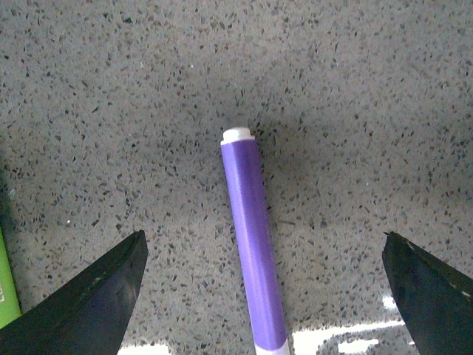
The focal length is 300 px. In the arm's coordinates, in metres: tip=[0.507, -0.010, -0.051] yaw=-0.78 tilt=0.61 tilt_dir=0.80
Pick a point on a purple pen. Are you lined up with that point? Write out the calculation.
Purple pen: pixel (240, 154)
Where the gripper would land if lowered straight down: (256, 236)
Error right in the image ≈ -0.008 m
Error up in the image ≈ 0.035 m
Image right, in the arm's axes = (cos(yaw), sin(yaw)) = (cos(-0.78), sin(-0.78)) = (0.711, -0.703)
Image up, in the arm's axes = (-sin(yaw), cos(yaw)) = (0.703, 0.711)
Move = error right × image right + error up × image up = -0.008 × (0.711, -0.703) + 0.035 × (0.703, 0.711) = (0.019, 0.031) m
Target = tip + move = (0.507, -0.010) + (0.019, 0.031) = (0.526, 0.021) m
Distance to move = √(0.019² + 0.031²) = 0.036 m
Lined up (within 0.02 m)? 0.036 ≥ 0.02, so no
